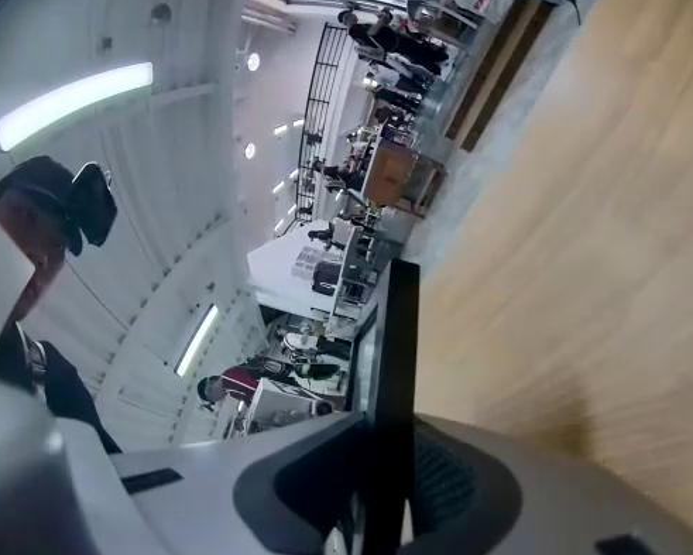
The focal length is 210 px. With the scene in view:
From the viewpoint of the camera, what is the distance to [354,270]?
3.68m

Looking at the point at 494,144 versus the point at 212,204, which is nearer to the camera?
the point at 494,144

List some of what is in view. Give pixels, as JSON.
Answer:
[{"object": "tabletop", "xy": [661, 230]}]

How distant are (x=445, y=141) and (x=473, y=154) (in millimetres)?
741

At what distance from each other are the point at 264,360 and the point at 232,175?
260.6 centimetres

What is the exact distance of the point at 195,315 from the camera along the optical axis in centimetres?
313.9

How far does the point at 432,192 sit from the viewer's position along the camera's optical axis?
221.4cm

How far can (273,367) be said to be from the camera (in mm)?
1738

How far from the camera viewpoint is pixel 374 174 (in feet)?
7.04

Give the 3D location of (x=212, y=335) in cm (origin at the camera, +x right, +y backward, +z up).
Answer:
(-255.7, -368.5, -101.2)

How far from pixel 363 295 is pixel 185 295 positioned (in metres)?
2.92

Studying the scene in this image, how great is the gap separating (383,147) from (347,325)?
10.837ft

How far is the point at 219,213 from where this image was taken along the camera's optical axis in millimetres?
3211

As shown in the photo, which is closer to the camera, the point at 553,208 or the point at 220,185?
the point at 553,208

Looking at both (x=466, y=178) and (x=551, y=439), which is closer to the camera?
(x=551, y=439)

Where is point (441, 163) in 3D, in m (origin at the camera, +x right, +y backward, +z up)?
(1.018, -2.154, 1.328)

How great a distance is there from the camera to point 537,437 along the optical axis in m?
0.10

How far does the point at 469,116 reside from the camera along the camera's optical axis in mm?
1447
